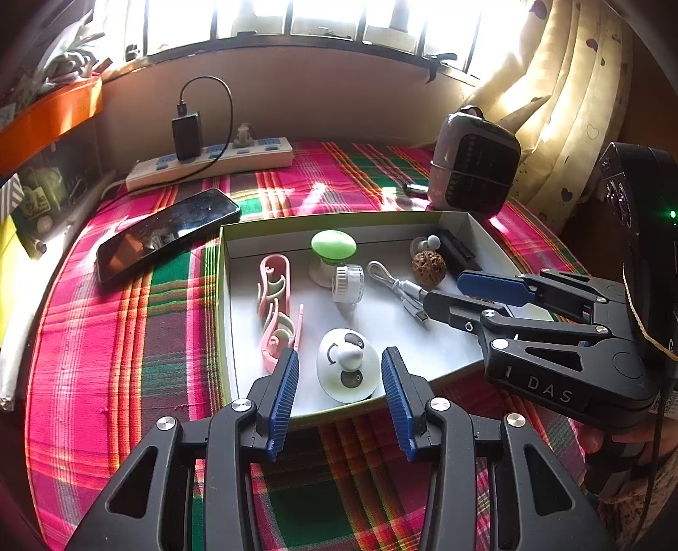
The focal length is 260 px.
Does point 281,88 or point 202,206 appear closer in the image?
point 202,206

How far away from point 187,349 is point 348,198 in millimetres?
239

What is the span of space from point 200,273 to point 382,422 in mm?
178

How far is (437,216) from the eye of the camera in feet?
0.784

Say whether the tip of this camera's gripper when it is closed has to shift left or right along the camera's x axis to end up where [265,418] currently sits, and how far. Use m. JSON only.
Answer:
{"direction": "left", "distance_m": 0.023}

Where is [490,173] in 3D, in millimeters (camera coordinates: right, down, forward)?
(185, -139, 257)

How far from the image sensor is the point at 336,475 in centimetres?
11.6

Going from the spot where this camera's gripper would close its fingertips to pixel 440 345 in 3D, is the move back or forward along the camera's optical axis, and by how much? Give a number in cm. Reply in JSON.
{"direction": "forward", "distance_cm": 4.7}

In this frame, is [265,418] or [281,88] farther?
[281,88]

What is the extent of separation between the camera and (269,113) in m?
0.402

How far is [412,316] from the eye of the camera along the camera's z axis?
19.2 centimetres

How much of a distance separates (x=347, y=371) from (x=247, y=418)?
7.2 centimetres

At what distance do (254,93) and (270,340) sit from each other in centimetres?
46.0

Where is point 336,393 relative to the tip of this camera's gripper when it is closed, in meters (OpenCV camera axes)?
(-0.001, 0.023, 0.005)

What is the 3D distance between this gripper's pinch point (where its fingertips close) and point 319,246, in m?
0.085

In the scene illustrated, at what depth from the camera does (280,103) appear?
0.392 m

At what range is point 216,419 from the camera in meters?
0.068

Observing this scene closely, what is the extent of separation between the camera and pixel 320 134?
45.9 cm

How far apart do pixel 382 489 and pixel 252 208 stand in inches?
10.79

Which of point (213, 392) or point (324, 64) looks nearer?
point (213, 392)

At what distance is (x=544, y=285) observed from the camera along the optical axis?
0.423 ft

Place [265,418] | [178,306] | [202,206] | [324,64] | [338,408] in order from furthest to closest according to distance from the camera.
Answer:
[324,64] > [202,206] > [178,306] > [338,408] > [265,418]

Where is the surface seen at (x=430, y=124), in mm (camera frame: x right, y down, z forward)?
(210, -373, 486)

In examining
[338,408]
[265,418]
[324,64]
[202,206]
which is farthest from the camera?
[324,64]

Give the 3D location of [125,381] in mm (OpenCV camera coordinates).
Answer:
(-146, 64, 125)

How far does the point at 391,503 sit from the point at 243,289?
176 millimetres

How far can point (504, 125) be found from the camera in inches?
15.95
